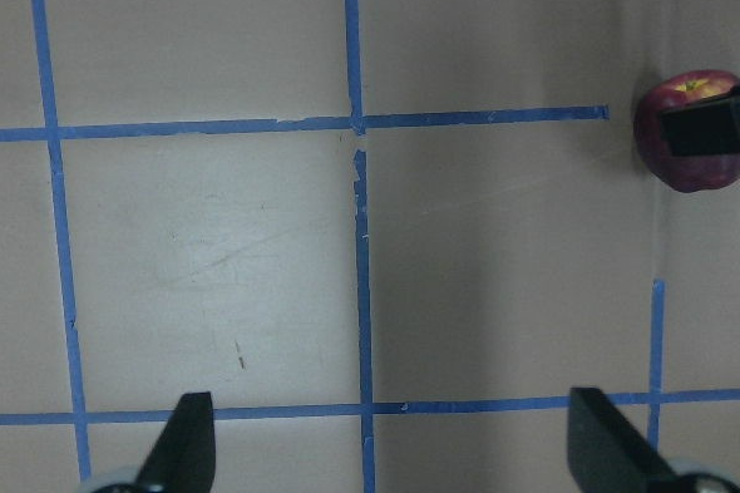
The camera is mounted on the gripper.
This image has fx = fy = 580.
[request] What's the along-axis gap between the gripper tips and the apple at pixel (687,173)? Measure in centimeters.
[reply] 25.4
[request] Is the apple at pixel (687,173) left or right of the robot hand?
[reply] right
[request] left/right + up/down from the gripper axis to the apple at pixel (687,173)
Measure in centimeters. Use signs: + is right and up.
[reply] 22.7, 4.4
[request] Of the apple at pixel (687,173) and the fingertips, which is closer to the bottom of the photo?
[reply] the fingertips
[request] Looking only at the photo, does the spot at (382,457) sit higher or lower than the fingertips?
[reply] lower
